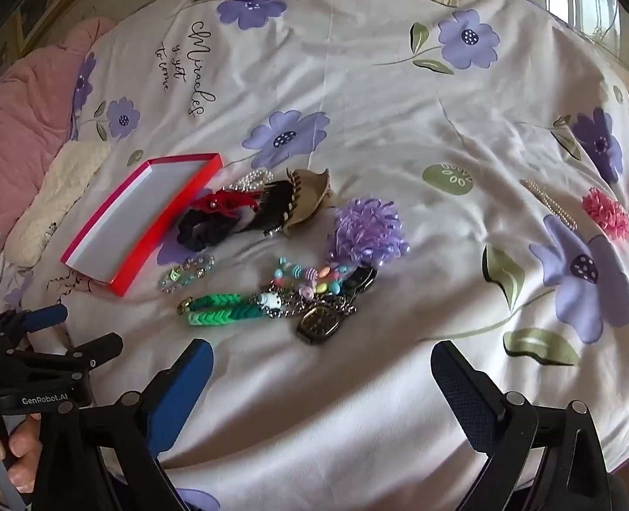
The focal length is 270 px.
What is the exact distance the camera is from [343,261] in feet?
0.80

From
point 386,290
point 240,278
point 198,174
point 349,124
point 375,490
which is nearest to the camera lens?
point 375,490

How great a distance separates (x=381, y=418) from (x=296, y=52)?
636 mm

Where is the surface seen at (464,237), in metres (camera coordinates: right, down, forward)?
(0.157, -0.020, 0.251)

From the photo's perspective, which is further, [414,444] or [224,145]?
[224,145]

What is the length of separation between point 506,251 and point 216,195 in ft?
1.07

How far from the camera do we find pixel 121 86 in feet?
1.65

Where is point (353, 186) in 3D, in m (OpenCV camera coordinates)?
(0.049, -0.089, 0.336)

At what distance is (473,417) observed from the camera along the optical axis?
6.6 cm

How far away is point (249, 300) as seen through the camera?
0.23 metres

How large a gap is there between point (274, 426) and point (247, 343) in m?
0.07

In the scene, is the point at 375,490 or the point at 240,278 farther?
the point at 240,278

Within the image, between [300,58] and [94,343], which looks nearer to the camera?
[94,343]

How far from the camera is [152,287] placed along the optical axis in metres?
0.29

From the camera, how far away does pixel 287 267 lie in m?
0.25

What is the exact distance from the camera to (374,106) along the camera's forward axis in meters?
0.46

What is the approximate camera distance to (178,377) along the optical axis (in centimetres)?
7.7

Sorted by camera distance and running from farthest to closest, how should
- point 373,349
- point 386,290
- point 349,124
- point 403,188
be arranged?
point 349,124 > point 403,188 > point 386,290 > point 373,349

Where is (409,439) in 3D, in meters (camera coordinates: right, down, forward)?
(0.058, 0.112, 0.130)

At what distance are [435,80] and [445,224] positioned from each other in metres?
0.41

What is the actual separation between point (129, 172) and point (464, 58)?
81.4cm

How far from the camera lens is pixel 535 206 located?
0.24 metres

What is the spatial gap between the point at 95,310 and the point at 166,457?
0.20m
